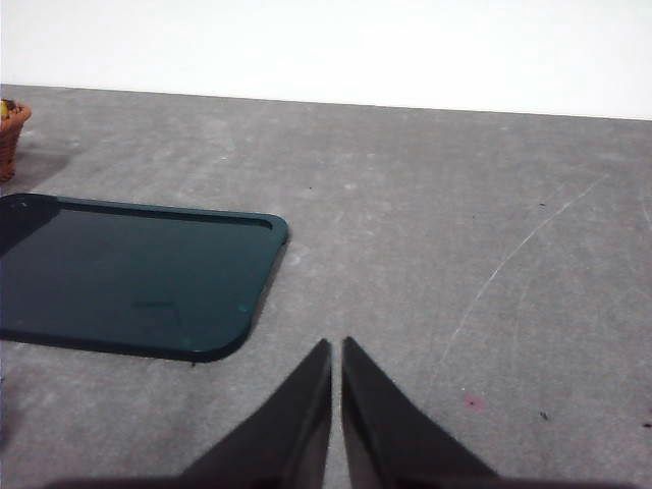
(1) Using depth, how far is the spot at 195,123 from the spot at 462,79, in mm? A rough figure will do. Spell it out.
Solution: three hundred eighty-one millimetres
(2) How far does the camera sit from the spot at 184,339, in mm? A rough figure will do. Spell it out.
Solution: two hundred seventy-seven millimetres
(3) Which one is closer to the lens, the spot at 585,294 or the spot at 462,79, in this image?
Solution: the spot at 585,294
(4) Let me know the depth of the spot at 195,123. Give it in mm. A rough figure will do. Spell it out.
Solution: six hundred seventeen millimetres
